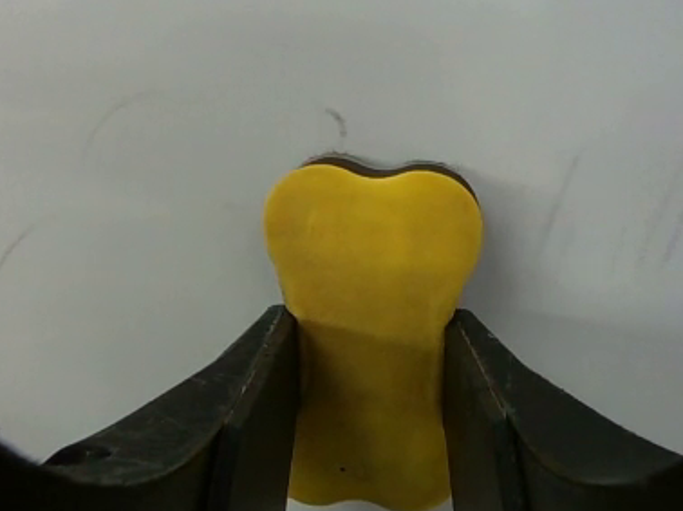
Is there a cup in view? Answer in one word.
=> No
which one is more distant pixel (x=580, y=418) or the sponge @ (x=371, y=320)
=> the sponge @ (x=371, y=320)
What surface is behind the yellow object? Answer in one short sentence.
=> It is a smooth, pale grey-white surface.
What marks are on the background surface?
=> faint dark streaks
